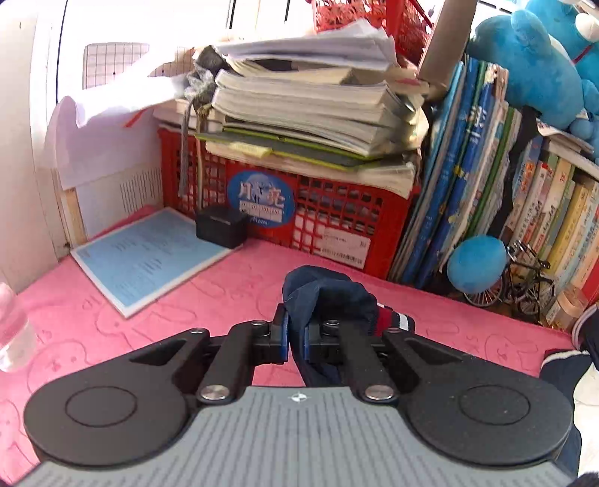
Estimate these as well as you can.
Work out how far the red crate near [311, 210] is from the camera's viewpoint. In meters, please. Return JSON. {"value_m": 0.34}
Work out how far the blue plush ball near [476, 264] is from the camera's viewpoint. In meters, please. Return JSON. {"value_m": 0.26}
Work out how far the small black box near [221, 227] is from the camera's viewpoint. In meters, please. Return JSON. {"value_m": 0.34}
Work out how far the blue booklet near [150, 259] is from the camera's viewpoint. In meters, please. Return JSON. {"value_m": 0.30}
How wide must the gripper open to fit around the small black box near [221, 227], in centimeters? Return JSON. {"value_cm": 7}
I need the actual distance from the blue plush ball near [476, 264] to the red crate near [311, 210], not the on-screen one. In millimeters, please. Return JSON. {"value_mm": 206}
